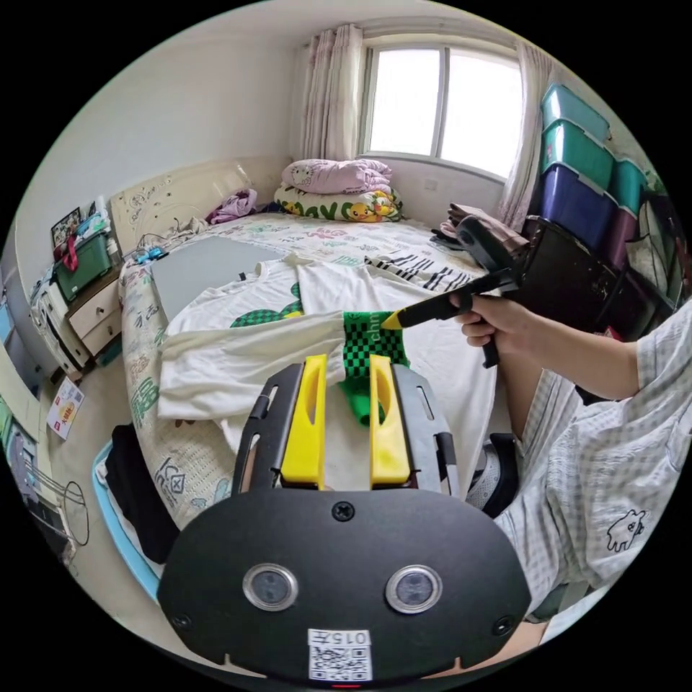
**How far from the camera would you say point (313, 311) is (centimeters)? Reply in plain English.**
Looking through the camera, point (313, 311) is about 39.3 cm away.

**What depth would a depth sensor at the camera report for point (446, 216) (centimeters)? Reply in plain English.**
The camera depth at point (446, 216) is 123.5 cm.

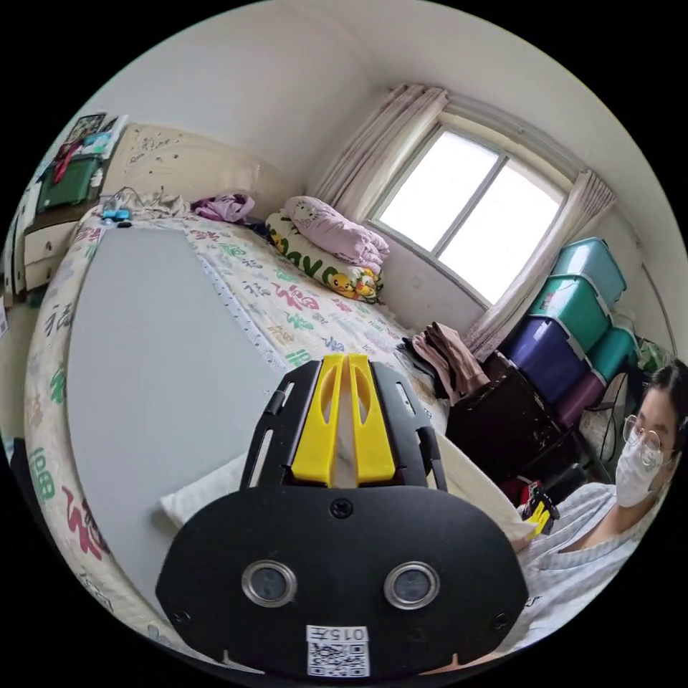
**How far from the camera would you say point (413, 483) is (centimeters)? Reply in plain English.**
Looking through the camera, point (413, 483) is about 5.5 cm away.

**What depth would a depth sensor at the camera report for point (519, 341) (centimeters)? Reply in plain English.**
The camera depth at point (519, 341) is 93.8 cm.

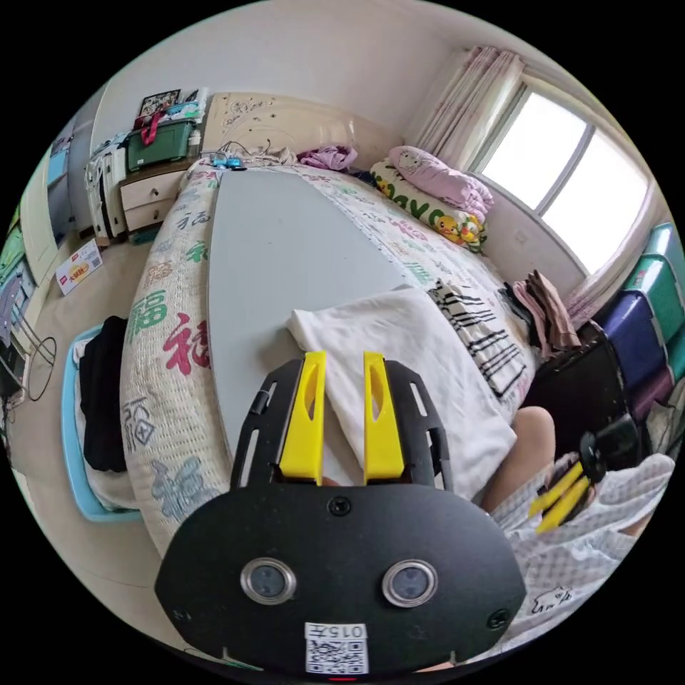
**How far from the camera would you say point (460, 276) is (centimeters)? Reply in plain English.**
Looking through the camera, point (460, 276) is about 68.2 cm away.

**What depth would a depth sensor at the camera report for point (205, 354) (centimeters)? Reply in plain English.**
The camera depth at point (205, 354) is 22.4 cm.

